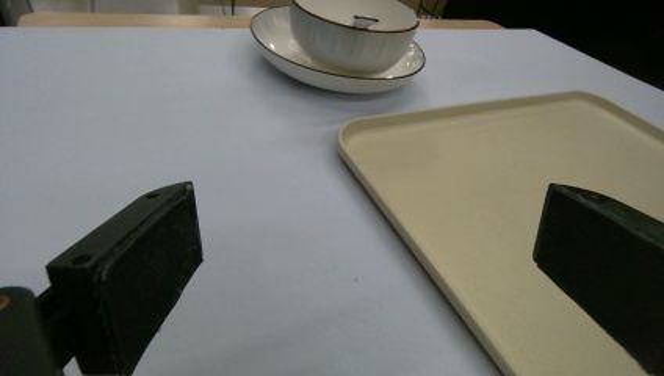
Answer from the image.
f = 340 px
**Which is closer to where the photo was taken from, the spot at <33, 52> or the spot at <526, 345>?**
spot at <526, 345>

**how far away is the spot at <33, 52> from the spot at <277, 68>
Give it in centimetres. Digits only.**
20.9

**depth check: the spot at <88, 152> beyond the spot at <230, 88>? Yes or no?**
no

